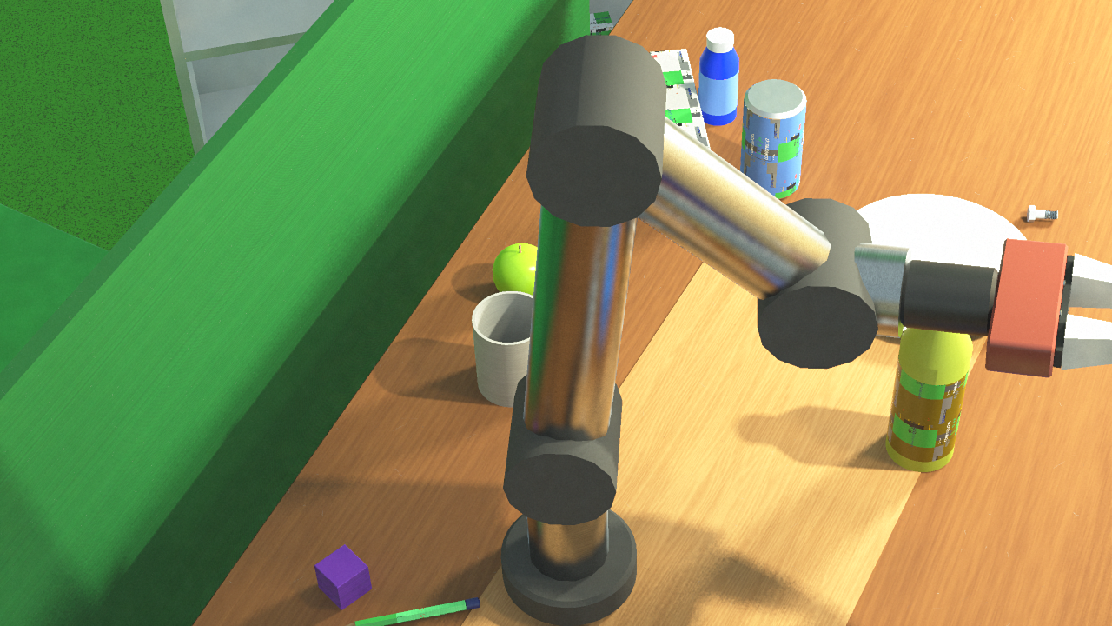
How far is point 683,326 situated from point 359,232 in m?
0.476

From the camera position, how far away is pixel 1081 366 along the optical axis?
1353mm

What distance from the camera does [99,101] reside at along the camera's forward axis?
355.0cm

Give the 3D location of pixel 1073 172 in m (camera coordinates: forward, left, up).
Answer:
(2.001, -0.573, 0.155)

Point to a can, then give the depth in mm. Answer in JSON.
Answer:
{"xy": [773, 136], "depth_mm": 1914}

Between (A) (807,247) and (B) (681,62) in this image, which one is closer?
(A) (807,247)

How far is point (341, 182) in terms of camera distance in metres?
2.059

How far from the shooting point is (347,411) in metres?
1.784

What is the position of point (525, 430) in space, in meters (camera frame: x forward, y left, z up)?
(1.473, 0.025, -0.096)

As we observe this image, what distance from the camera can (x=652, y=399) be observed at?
1.781m

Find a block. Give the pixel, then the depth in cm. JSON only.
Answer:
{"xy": [343, 576], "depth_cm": 160.0}

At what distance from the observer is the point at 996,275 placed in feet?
4.535

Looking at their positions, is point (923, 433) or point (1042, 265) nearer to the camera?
point (1042, 265)

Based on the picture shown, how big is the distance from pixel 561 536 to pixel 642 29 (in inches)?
34.04

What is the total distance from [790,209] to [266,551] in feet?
1.997

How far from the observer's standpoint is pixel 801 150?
77.00 inches

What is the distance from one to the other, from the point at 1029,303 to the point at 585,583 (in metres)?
0.465

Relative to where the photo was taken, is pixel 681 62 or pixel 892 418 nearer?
pixel 892 418

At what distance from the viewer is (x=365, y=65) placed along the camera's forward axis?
2033 mm
